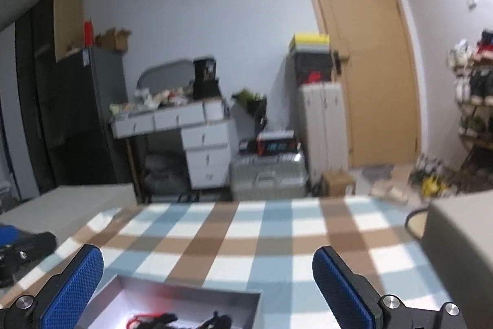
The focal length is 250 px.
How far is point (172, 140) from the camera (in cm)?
230.1
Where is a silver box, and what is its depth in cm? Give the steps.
Location: (280, 176)
Edge pixels: (231, 179), (307, 175)
Apparent span = sqrt((307 - 231)**2 + (179 - 175)**2) = 76 px
Physical span ~ 46.8 cm
Distance = focal length * physical span / apparent span = 250 * 46.8 / 76 = 153.9 cm
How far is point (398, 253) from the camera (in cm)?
29.5
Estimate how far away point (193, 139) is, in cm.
180.6
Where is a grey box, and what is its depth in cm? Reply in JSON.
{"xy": [125, 296], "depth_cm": 28.9}
